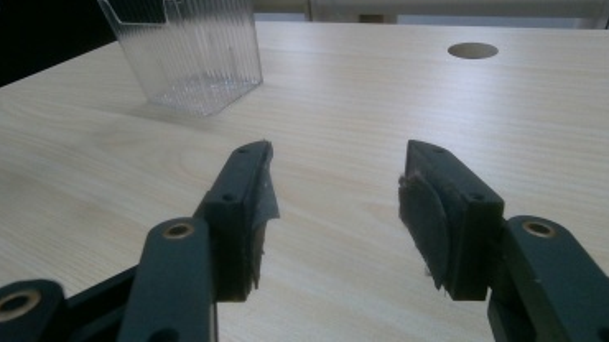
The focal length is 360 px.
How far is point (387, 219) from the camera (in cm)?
20.0
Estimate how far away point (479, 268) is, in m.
0.074
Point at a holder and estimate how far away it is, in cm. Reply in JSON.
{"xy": [188, 38], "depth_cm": 28.0}
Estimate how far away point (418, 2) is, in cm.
140.9
